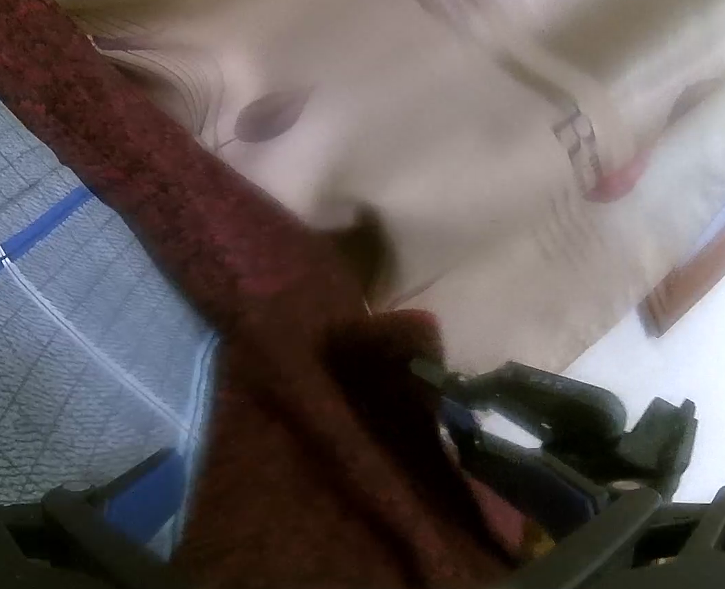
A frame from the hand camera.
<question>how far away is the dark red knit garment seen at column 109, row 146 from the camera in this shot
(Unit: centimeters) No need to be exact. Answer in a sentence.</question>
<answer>From the lens, the dark red knit garment seen at column 109, row 146 is about 26 cm away.</answer>
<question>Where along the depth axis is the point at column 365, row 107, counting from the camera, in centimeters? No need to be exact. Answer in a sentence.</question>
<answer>From where the picture was taken, the point at column 365, row 107 is about 50 cm away.</answer>
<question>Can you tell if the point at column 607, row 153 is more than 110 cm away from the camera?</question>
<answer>no</answer>
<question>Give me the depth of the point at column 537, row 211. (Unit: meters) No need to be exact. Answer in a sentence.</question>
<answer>In camera coordinates, the point at column 537, row 211 has a depth of 0.53 m.</answer>
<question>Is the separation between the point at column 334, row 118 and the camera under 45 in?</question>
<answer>yes</answer>
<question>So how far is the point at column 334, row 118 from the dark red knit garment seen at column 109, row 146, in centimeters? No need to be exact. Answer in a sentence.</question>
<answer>Going straight from the point at column 334, row 118 to the dark red knit garment seen at column 109, row 146 covers 28 cm.</answer>
